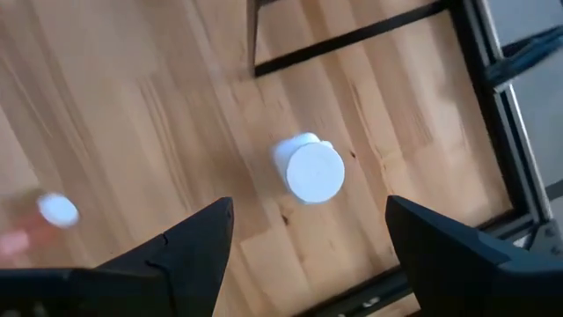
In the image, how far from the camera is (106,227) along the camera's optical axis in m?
0.248

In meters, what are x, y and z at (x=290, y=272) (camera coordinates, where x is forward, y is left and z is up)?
(0.275, -0.003, -0.109)

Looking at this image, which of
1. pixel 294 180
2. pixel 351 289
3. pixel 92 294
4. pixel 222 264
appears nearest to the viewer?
pixel 92 294

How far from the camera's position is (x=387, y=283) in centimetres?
27.6

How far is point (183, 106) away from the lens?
254mm

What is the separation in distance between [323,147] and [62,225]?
0.758 feet

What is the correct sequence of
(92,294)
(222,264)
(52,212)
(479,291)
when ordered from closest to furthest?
1. (92,294)
2. (479,291)
3. (222,264)
4. (52,212)

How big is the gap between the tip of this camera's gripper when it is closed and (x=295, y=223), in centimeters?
17.0

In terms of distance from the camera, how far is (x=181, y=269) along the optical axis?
0.064 m

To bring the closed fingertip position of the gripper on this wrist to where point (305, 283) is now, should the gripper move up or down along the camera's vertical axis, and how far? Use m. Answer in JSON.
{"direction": "down", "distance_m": 0.102}

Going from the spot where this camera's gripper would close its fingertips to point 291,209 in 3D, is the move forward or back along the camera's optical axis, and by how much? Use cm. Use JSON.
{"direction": "forward", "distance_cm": 16.4}

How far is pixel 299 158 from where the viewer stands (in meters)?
0.182

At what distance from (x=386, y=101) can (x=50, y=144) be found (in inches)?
12.00

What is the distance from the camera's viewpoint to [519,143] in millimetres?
289

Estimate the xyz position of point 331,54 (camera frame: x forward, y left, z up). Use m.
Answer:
(0.274, -0.042, 0.100)

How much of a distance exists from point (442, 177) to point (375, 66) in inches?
5.29

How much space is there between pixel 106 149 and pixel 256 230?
0.150 m

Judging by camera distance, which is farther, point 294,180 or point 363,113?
point 363,113

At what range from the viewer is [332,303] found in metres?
0.281

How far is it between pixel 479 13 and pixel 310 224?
0.265 metres

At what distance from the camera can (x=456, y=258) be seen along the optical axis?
7.0 centimetres

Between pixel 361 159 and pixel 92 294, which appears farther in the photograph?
pixel 361 159

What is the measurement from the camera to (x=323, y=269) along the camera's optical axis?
0.280 m

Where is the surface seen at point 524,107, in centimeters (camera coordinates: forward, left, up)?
(31.5, -26.4, 5.7)

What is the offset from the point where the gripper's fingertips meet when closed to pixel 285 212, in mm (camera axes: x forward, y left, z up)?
(163, 12, -32)

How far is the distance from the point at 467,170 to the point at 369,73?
0.147 m

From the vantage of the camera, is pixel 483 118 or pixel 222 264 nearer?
pixel 222 264
